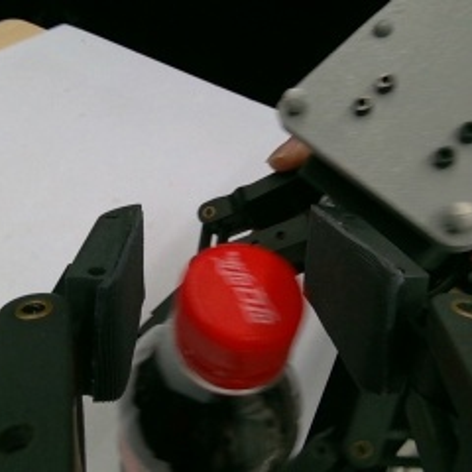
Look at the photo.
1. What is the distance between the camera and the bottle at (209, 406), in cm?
11 centimetres.
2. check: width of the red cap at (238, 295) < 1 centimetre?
No.
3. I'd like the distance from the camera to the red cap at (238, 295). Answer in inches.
4 inches.
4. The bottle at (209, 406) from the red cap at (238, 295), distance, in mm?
34 millimetres.
